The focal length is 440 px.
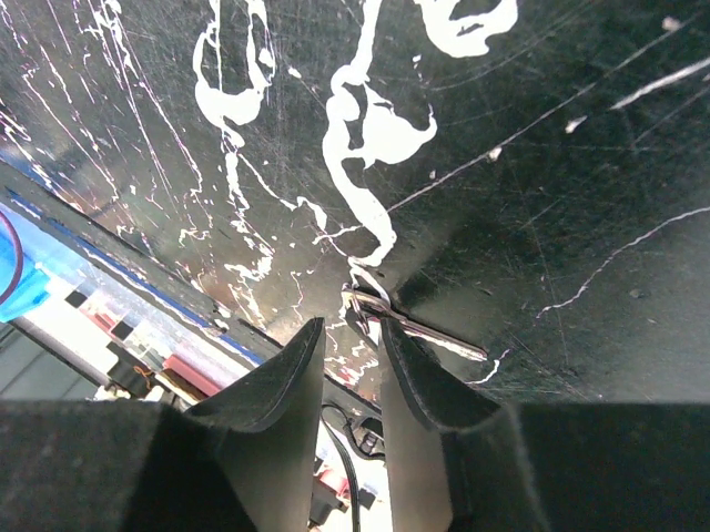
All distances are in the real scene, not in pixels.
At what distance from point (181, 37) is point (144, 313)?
0.474 metres

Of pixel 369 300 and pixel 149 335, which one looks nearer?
pixel 369 300

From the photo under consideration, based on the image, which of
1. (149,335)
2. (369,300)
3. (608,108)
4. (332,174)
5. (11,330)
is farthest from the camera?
(11,330)

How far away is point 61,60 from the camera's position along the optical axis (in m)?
0.139

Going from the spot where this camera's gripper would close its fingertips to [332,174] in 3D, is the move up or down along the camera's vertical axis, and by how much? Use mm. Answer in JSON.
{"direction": "up", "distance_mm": 44}

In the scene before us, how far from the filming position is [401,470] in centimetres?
8.5

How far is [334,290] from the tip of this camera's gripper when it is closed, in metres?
0.020

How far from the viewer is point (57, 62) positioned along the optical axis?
0.143 meters

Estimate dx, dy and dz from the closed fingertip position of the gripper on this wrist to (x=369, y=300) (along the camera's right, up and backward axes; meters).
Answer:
(0.006, 0.009, -0.001)

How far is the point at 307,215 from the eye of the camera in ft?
0.432

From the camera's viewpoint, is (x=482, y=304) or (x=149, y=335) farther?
(x=149, y=335)

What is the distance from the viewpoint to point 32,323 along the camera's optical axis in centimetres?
210.0

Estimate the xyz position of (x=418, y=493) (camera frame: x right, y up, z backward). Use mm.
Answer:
(10, -34, -65)

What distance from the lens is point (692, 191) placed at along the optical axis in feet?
0.212

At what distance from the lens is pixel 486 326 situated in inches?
4.93

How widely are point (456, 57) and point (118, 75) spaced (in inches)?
4.24

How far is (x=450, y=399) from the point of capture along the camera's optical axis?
0.079 meters

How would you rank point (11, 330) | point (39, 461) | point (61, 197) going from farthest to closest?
point (11, 330) → point (61, 197) → point (39, 461)

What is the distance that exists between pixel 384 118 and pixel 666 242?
5.5 centimetres

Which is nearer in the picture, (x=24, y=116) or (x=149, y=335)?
(x=24, y=116)

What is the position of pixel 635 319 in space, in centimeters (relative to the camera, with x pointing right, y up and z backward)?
(5.9, -1.0, -9.1)

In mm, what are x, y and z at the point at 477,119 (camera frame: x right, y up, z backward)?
(21, 26, -75)

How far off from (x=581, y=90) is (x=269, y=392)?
0.238 feet

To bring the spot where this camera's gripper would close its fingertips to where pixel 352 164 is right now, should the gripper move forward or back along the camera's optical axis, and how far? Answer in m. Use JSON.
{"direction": "back", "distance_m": 0.047}

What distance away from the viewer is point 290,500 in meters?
0.076

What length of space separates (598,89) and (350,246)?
82mm

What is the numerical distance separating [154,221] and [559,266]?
193 mm
